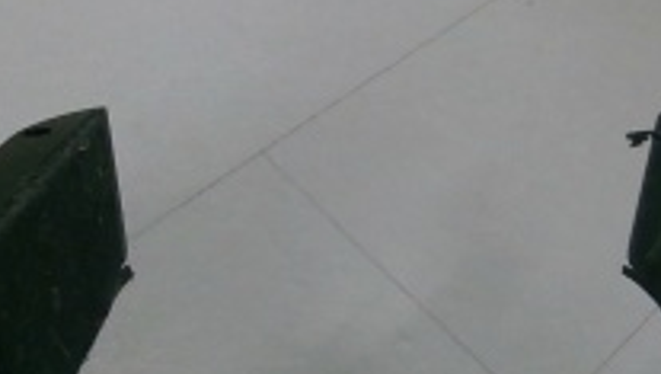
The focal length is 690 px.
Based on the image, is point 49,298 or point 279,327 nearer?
point 49,298

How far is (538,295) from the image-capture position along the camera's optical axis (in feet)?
0.483

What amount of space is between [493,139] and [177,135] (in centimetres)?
7.9

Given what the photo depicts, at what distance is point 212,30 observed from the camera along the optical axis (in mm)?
199

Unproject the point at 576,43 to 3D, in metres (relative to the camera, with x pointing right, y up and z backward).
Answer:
(0.068, 0.039, -0.192)

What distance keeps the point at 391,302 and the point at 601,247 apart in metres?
0.049

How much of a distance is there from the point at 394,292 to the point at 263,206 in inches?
1.47

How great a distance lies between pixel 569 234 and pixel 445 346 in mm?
41

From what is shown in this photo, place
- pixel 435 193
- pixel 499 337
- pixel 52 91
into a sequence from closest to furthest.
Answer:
1. pixel 499 337
2. pixel 435 193
3. pixel 52 91

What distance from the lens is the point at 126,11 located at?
20.5 cm

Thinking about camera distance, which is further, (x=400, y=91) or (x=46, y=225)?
(x=400, y=91)

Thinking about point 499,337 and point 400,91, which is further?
point 400,91

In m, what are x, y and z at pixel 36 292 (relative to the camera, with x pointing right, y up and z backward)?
(-0.034, -0.012, -0.080)

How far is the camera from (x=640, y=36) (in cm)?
19.3

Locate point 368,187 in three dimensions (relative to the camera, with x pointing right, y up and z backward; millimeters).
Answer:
(9, 0, -165)

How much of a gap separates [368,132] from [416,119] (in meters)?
0.013

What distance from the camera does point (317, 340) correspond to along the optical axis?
142mm

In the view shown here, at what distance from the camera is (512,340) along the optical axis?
0.141m

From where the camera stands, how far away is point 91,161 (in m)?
0.096

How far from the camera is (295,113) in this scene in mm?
179

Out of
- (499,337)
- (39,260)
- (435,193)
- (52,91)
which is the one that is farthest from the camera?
(52,91)

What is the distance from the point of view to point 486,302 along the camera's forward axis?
14.6 cm

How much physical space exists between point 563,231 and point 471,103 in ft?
0.140
